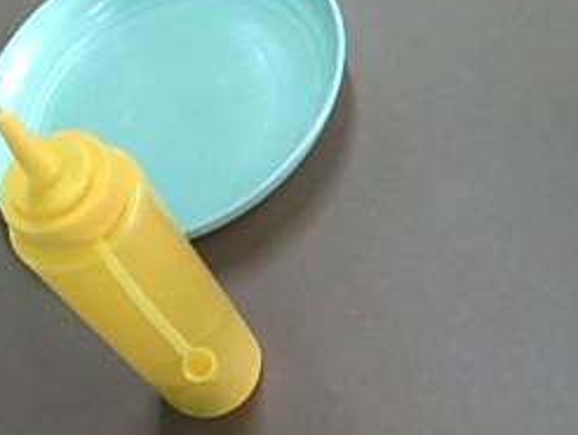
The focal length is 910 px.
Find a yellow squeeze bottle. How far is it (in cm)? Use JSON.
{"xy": [88, 219], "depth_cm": 26.8}
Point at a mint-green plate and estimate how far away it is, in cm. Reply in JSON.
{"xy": [191, 52], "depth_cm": 48.4}
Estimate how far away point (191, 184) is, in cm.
44.5
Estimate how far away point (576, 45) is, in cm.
42.8
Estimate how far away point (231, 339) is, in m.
0.359
